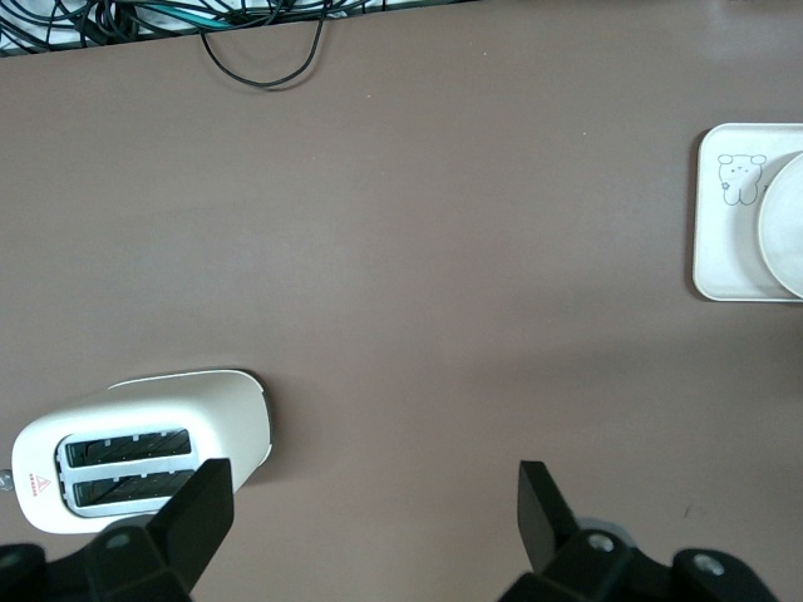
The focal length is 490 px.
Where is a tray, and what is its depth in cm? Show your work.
Location: (728, 251)
Edges: (747, 123), (747, 300)
Size in pixels = 300 − 123 = 177 px
True size ≈ 22.2 cm
Distance = focal length × true size ÷ size in pixels = 490 × 22.2 ÷ 177 = 61.5 cm
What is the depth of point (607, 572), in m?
0.10
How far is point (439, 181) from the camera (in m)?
0.62
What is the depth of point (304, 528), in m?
0.65
